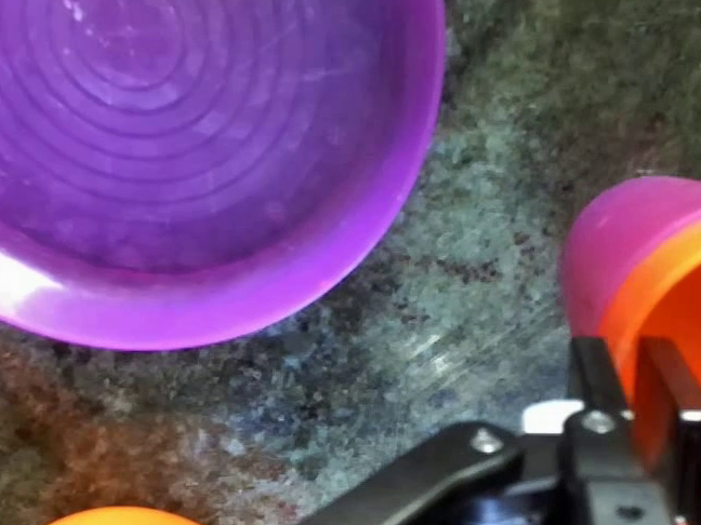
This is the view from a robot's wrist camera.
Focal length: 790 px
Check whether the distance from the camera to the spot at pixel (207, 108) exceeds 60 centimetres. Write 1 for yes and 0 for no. 0
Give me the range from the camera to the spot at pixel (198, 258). About 26.9 centimetres
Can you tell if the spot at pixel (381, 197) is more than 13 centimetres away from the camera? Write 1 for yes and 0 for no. 1
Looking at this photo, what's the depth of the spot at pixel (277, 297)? About 25.3 centimetres
